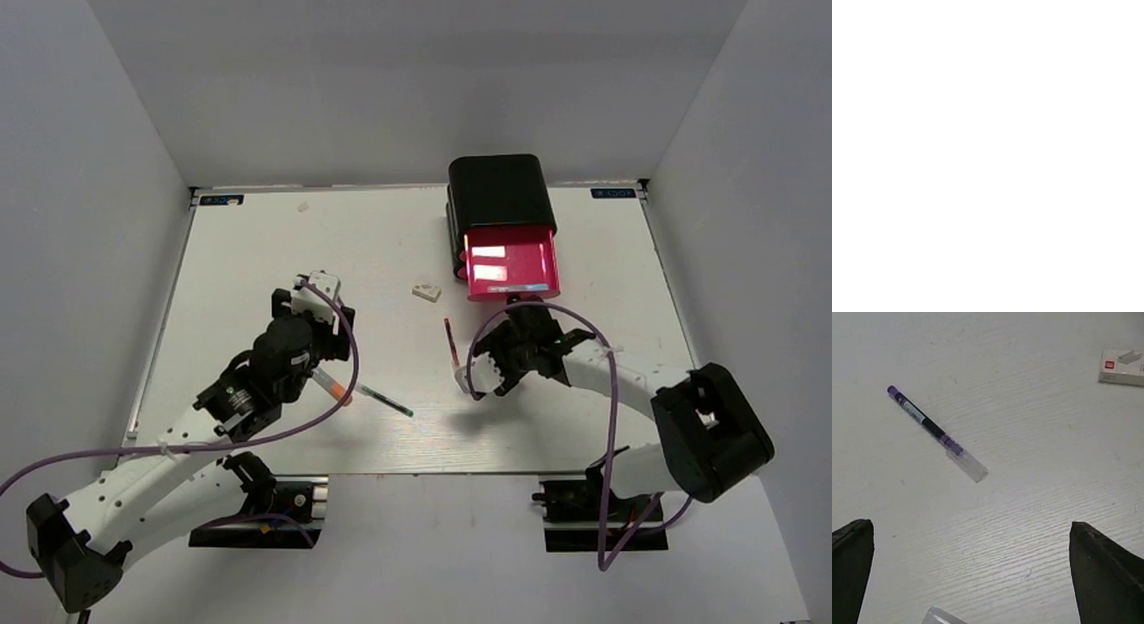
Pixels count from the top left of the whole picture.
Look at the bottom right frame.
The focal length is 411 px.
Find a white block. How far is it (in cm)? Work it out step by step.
Pixel: (1128, 367)
Edges: (1128, 384), (1132, 351)
Apparent size = √((1132 − 1128)² + (384 − 351)²) = 33 px
Real size ≈ 3.2 cm
Distance from the camera = focal length × real size / apparent size = 411 × 3.2 / 33 = 39.9 cm
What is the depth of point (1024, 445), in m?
0.39
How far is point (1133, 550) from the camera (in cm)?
33.9
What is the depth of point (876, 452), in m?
0.41
